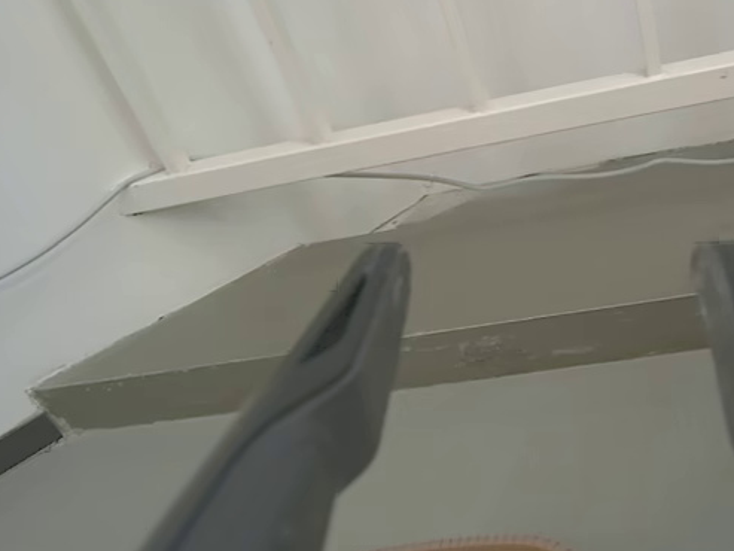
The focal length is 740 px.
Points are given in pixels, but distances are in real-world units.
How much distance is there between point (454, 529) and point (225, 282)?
1.753 ft

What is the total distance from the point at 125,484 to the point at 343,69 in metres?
0.591

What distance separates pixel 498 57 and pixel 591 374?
478 millimetres

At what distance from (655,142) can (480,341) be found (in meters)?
0.412

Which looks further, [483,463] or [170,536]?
[483,463]

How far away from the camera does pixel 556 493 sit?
0.670 metres

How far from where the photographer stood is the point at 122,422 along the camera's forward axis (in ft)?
3.343

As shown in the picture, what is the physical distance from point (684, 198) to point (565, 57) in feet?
0.900

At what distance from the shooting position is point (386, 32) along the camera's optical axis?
1.002 m

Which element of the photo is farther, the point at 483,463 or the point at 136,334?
the point at 136,334

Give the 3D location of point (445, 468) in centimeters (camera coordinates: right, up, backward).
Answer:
(8.1, -19.1, -74.9)

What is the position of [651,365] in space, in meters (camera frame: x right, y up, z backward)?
(0.299, -0.097, -0.742)

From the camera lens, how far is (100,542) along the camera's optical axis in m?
0.867

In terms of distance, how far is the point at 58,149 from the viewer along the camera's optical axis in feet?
3.042

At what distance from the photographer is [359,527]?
0.738 meters

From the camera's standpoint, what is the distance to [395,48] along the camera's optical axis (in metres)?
1.012

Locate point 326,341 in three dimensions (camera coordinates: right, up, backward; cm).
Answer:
(-0.4, -0.8, -9.4)

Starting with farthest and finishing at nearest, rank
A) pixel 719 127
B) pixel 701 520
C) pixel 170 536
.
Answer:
1. pixel 719 127
2. pixel 701 520
3. pixel 170 536

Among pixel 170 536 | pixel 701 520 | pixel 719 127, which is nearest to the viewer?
pixel 170 536

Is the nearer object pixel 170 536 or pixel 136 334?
pixel 170 536

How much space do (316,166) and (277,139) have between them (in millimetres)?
179

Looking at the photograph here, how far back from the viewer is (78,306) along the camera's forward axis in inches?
39.68

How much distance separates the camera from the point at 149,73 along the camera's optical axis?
3.054 ft
